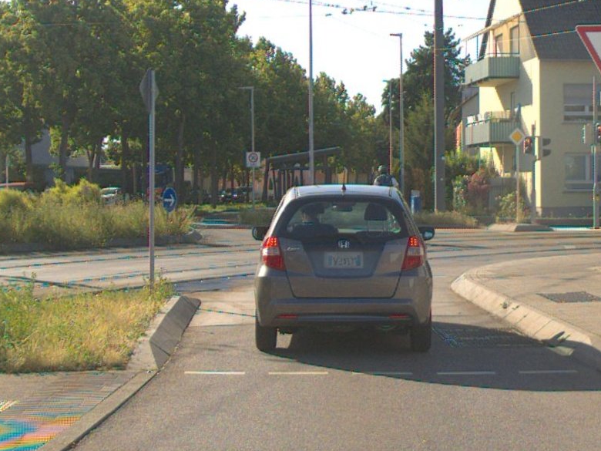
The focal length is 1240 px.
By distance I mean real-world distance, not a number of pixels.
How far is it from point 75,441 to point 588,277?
1133 cm

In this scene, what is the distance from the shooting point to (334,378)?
1034 cm

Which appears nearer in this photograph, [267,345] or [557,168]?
[267,345]

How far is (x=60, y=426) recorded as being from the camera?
812 cm

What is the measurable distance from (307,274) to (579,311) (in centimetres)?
408

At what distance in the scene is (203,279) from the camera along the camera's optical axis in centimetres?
2083

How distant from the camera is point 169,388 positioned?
963 cm

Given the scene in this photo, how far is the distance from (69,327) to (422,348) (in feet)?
10.6

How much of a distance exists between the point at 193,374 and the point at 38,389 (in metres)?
1.33

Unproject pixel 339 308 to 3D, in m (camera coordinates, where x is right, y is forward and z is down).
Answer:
(0.34, 10.98, 0.69)

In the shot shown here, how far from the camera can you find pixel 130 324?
12.5m

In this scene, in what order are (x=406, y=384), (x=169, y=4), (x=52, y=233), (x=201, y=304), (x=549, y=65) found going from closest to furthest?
1. (x=406, y=384)
2. (x=201, y=304)
3. (x=52, y=233)
4. (x=549, y=65)
5. (x=169, y=4)

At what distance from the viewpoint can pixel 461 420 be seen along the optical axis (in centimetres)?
833

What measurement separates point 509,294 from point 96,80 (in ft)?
147

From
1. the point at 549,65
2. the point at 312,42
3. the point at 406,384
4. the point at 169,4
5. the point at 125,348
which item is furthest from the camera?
the point at 169,4

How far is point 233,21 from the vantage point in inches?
2674

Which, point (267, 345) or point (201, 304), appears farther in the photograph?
point (201, 304)

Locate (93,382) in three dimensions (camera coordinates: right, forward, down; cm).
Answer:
(-162, 996, 117)

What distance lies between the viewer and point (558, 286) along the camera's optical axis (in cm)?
1675

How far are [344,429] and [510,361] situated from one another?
3419mm

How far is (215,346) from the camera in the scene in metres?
12.2

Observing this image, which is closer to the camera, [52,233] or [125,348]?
[125,348]

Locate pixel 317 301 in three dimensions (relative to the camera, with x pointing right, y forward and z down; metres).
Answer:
(0.16, 11.02, 0.63)
